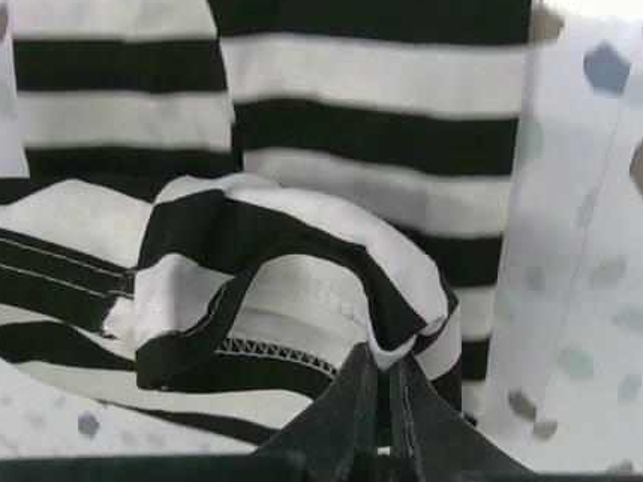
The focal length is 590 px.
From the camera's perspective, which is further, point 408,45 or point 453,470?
point 408,45

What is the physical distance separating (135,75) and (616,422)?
0.220 metres

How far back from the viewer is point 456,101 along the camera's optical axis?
0.626 feet

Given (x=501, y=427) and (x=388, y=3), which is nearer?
(x=388, y=3)

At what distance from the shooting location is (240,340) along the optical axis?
17.7 cm

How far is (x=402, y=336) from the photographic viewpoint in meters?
0.129

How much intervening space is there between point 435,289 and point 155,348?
0.224 feet

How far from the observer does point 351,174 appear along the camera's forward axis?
0.209m

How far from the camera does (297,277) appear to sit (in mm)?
164

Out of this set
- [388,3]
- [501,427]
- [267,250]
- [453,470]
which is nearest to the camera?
[453,470]

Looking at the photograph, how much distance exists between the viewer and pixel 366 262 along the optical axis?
14.3cm

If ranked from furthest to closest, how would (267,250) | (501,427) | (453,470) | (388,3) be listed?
(501,427), (388,3), (267,250), (453,470)

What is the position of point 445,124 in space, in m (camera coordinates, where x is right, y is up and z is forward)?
(0.041, 0.038, 0.193)

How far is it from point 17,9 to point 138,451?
20.1 cm

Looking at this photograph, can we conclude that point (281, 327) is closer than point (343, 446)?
No

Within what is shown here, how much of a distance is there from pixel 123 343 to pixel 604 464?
174 millimetres

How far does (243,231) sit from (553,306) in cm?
11.0

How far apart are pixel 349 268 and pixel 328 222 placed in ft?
0.044

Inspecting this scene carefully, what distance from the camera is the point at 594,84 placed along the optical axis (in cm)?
17.4

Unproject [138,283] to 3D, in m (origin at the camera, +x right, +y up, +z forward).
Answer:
(-0.045, -0.011, 0.152)

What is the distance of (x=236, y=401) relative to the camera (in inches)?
7.33

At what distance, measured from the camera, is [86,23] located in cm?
23.6

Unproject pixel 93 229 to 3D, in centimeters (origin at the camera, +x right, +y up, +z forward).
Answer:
(-6.2, 0.3, 17.1)
